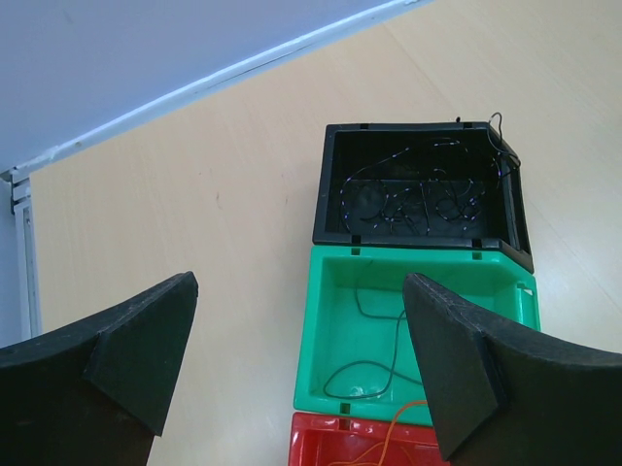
Left or right of the claw is the black bin at [431, 184]?
A: right B: left
A
Along the approach axis only, how far from the fingertips to the black bin at [431, 184]?
A: 21cm B: 43cm C: 89cm D: 10cm
A
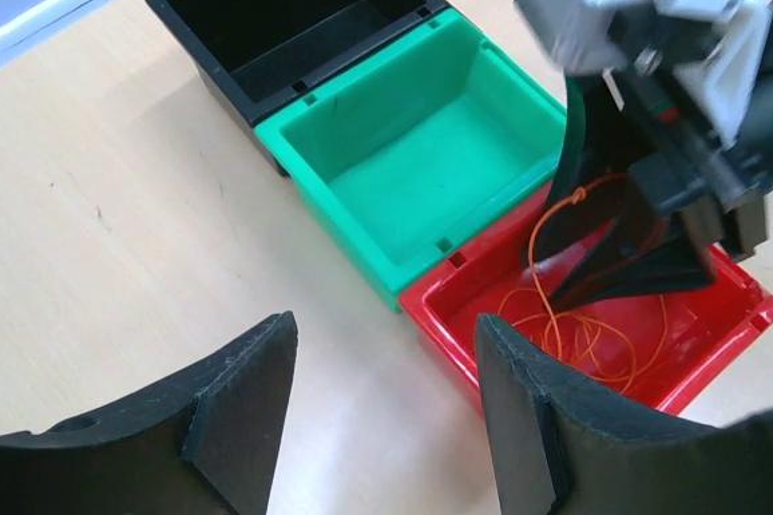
Left or right of the claw is the black bin at [284, 14]?
A: left B: right
A
Along the approach axis only, how far from the fingertips to the black bin at [284, 14]?
A: 18cm B: 30cm
B
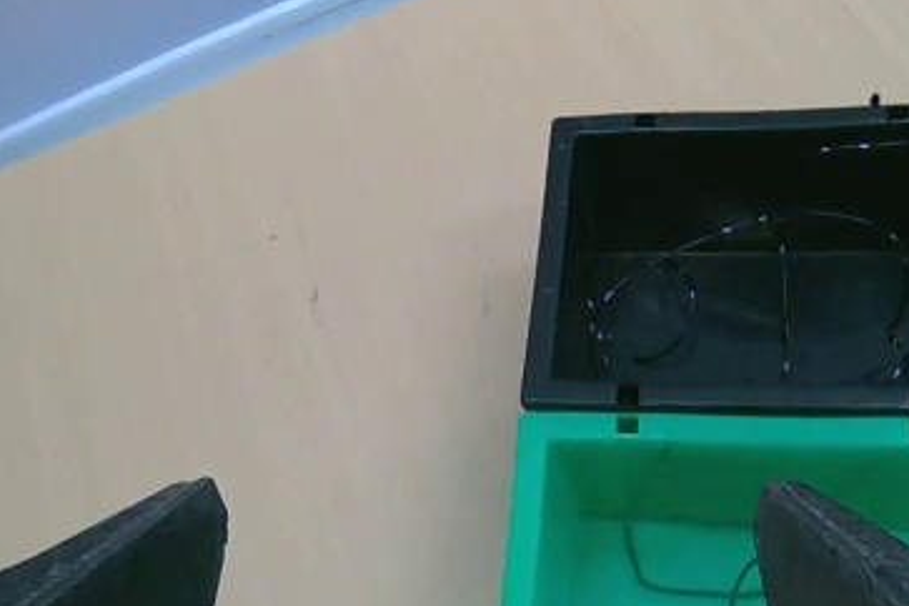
Left or right of the claw is the black bin at [749, 264]?
A: right B: left
A
Along the approach axis only, how far from the fingertips to the black bin at [749, 264]?
A: 11cm B: 22cm C: 43cm D: 85cm
B
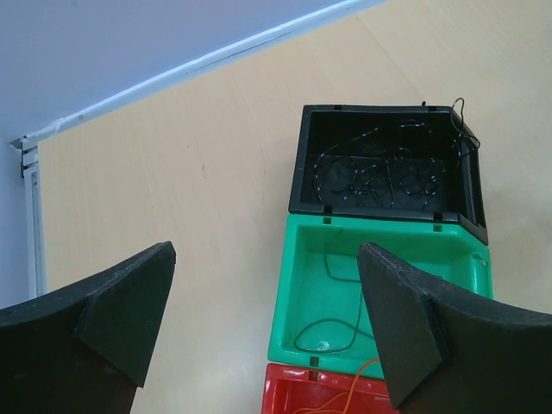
Left or right of the claw is the black bin at [384, 163]?
A: left B: right
B
Along the approach axis only, how far from the fingertips to the black bin at [384, 163]?
A: 37cm B: 20cm
B
